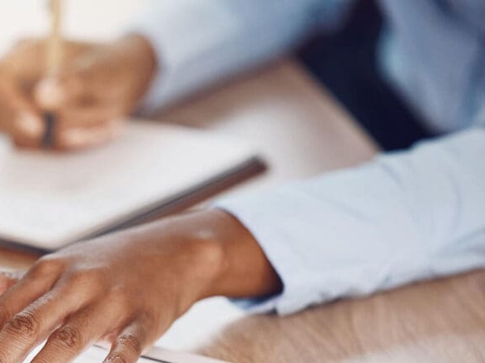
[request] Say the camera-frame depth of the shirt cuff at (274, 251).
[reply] 842 millimetres.
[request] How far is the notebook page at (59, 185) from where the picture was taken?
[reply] 983 millimetres.
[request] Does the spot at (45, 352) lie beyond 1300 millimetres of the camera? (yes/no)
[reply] No.
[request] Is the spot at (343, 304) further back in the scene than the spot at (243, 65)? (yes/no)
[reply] No.
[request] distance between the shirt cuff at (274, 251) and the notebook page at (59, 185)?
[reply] 188 millimetres.
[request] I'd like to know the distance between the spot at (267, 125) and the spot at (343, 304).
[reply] 322 millimetres.
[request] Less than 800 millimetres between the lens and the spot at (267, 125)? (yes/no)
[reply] No.
